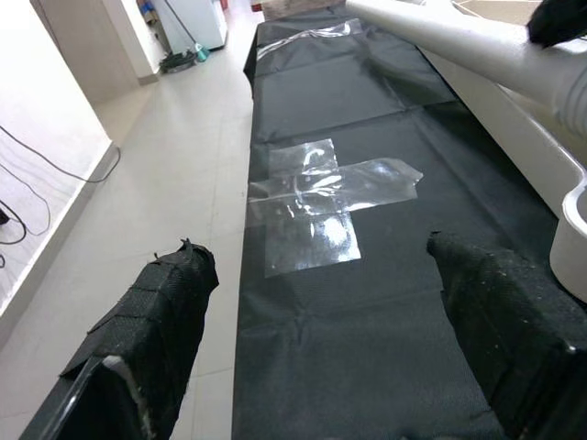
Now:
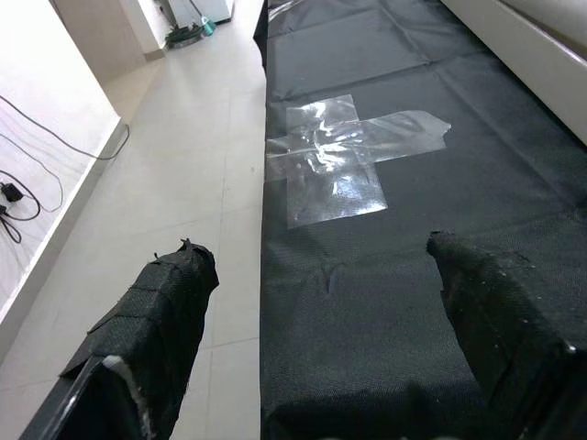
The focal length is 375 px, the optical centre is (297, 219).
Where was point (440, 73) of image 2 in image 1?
[415, 121]
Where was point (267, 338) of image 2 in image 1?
[240, 391]
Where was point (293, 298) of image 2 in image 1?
[267, 350]
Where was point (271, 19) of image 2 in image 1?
[259, 58]
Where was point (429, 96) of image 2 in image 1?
[404, 144]
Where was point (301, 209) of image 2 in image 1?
[278, 257]
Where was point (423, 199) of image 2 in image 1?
[394, 250]
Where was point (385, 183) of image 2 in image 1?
[359, 233]
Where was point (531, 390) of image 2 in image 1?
on the gripper
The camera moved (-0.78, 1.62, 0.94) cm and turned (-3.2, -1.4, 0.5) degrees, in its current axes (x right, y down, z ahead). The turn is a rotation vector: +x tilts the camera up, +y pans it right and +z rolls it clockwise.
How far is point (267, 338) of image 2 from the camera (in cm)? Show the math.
Match in image 1: (240, 391)
Lens distortion: small
With the camera's turn undone = (240, 391) rotated by (3.2, 1.4, -0.5) degrees = (252, 366)
Disparity in y = 366 − 338 = 28 px
Pixels from centre = 366 − 219 = 147 px
Depth = (focal length × move down − pixels from centre × move ahead) / disparity = (375 × 1.62 − 147 × 0.94) / 28 = (607.5 − 138.18) / 28 = 469.32 / 28 = 16.8 cm
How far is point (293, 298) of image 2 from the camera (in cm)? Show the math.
Match in image 1: (267, 350)
Lens distortion: small
With the camera's turn undone = (267, 350) rotated by (3.2, 1.4, -0.5) degrees = (278, 327)
Disparity in y = 327 − 298 = 29 px
Pixels from centre = 327 − 219 = 108 px
Depth = (focal length × move down − pixels from centre × move ahead) / disparity = (375 × 1.62 − 108 × 0.94) / 29 = (607.5 − 101.52) / 29 = 505.98 / 29 = 17.4 cm
